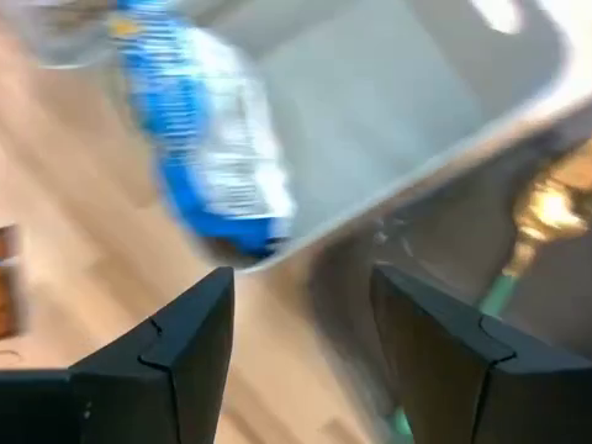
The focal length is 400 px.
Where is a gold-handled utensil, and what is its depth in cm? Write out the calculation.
Position in the image: (559, 204)
Edges: (522, 194), (566, 237)
Size in the image = √((566 − 522)² + (237 − 194)²) = 62 px
True size ≈ 3.3 cm
Distance from the camera = focal length × true size ÷ size in the image = 400 × 3.3 ÷ 62 = 21.3 cm
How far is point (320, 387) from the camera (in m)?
0.250
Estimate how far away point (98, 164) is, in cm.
28.7
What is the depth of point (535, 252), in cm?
24.2
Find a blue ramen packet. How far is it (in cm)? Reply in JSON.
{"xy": [216, 148], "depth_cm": 17.7}
